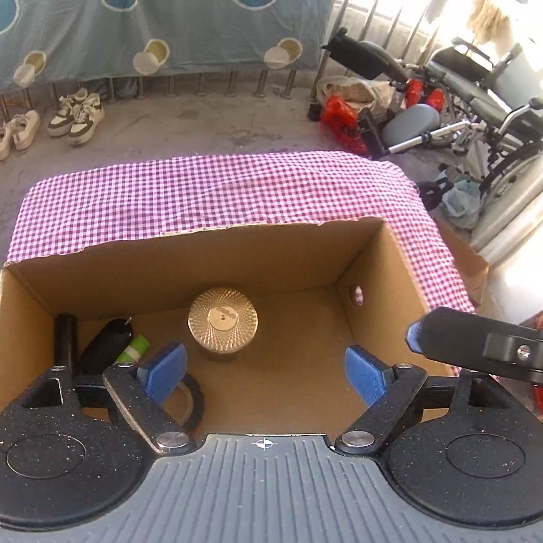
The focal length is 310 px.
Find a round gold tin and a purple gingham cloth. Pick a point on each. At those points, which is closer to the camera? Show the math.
Round gold tin: pixel (222, 319), depth ≈ 24.6 cm
Purple gingham cloth: pixel (202, 188), depth ≈ 36.8 cm
Depths: 24.6 < 36.8
Closer to the camera: round gold tin
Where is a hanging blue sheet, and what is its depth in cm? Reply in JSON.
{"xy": [139, 33], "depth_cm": 89.0}
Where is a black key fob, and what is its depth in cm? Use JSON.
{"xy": [106, 344], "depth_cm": 24.4}
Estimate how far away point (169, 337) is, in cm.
27.1
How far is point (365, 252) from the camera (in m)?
0.271
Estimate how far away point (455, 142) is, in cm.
82.9
